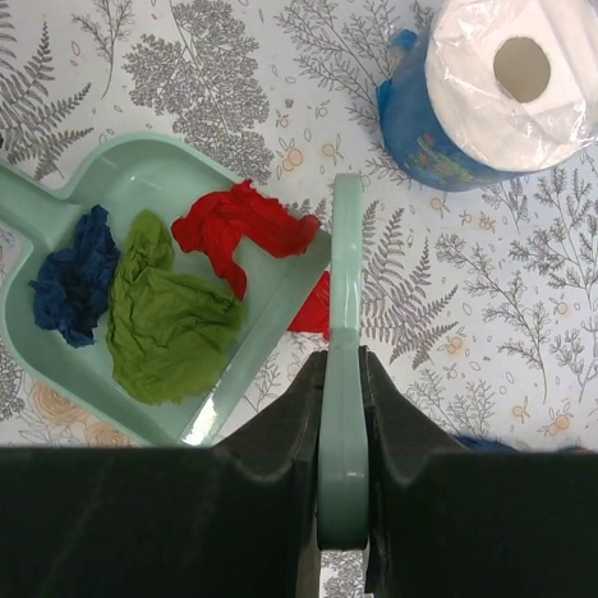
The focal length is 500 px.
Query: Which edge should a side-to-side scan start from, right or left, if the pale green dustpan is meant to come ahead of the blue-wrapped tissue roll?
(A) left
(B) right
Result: A
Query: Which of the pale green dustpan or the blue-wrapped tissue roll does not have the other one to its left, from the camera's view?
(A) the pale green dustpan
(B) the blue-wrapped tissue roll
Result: A
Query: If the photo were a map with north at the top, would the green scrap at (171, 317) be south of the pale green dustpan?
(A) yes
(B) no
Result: A
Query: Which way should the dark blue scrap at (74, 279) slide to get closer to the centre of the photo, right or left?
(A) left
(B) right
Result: B
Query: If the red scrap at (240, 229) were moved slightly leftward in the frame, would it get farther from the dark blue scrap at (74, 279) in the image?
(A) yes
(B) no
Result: B
